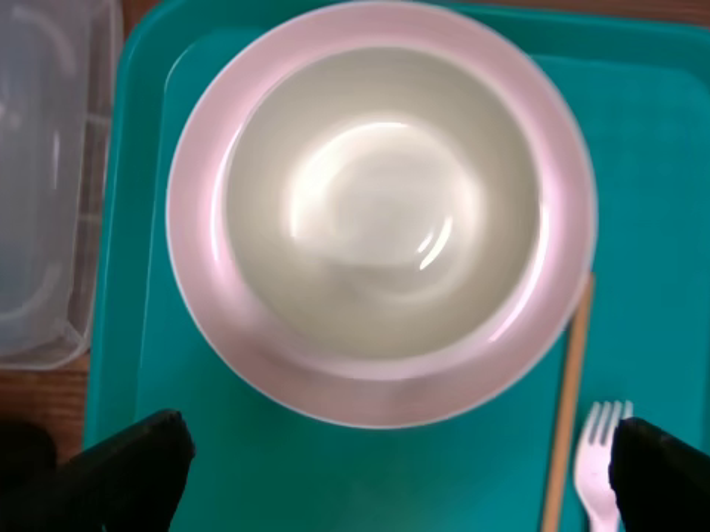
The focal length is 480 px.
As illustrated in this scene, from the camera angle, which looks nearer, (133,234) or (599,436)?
(599,436)

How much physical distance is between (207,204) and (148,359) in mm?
80

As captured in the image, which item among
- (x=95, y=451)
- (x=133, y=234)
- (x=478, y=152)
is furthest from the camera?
(x=133, y=234)

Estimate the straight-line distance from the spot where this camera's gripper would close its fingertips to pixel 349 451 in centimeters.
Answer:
14.4

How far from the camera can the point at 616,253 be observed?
0.218 metres

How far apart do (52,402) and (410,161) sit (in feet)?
0.676

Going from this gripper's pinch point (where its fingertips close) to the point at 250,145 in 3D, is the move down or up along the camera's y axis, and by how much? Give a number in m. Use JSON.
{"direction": "up", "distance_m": 0.082}

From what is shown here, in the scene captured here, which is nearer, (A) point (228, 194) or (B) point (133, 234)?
(A) point (228, 194)

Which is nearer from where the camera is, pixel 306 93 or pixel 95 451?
pixel 95 451

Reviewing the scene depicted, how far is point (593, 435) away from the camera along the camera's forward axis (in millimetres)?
213

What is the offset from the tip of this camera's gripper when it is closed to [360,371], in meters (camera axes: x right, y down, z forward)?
(-0.006, 0.014, 0.126)

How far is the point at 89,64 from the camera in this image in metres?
0.238

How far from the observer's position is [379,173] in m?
0.224

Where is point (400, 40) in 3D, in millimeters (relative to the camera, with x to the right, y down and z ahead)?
(20, -96, 204)

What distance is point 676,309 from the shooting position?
216 millimetres

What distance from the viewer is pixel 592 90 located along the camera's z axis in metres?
0.221

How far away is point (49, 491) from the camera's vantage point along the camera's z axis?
6.6 centimetres

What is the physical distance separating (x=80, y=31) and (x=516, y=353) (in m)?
0.253

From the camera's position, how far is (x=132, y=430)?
8.5 centimetres

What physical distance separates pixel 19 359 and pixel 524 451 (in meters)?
0.240

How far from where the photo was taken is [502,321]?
0.214 metres

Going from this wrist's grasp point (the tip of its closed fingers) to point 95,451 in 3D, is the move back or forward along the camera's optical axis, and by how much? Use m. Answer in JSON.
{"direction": "back", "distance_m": 0.017}

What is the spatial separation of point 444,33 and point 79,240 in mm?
191

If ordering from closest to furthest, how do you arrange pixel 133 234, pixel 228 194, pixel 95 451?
pixel 95 451, pixel 228 194, pixel 133 234

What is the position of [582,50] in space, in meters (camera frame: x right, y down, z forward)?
(0.108, -0.103, 0.218)

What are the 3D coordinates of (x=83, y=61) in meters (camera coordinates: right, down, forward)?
(-0.127, -0.097, 0.239)

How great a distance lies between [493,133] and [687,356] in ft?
0.469
